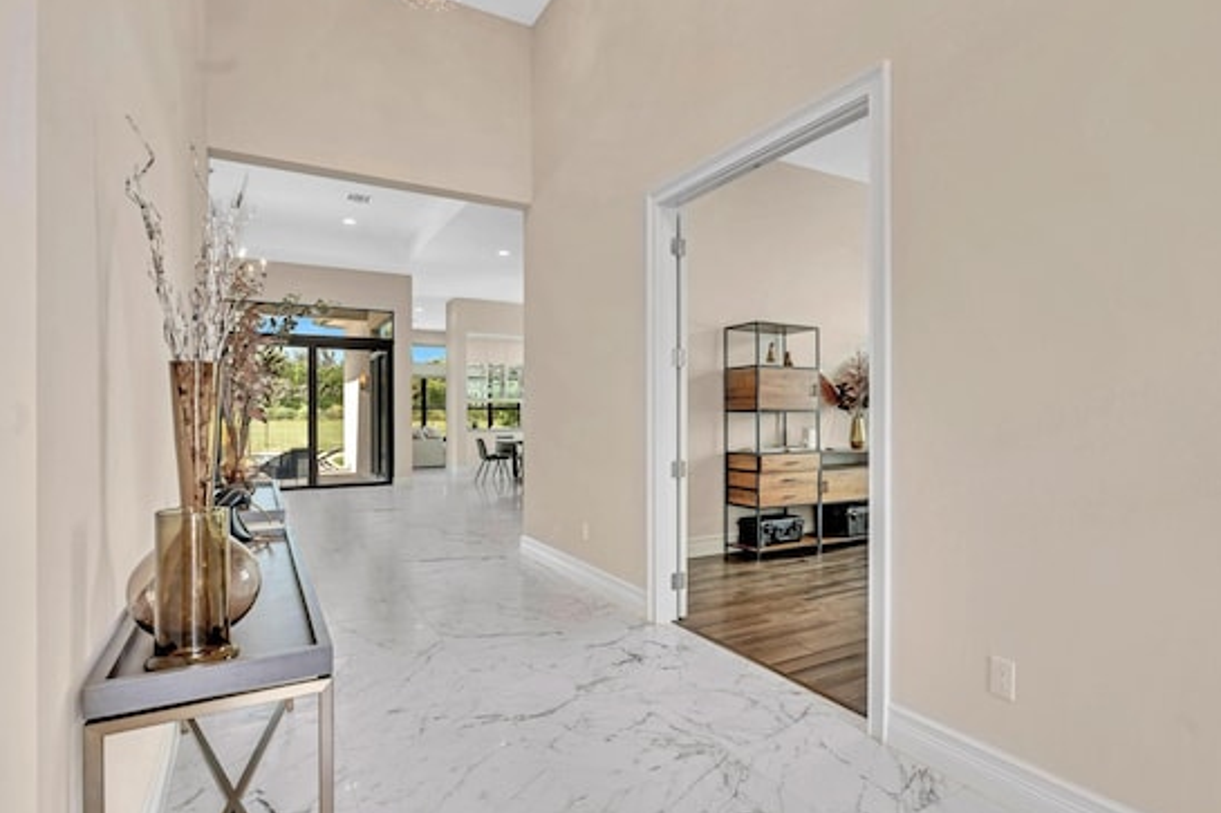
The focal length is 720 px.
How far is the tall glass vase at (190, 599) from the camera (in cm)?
137.6
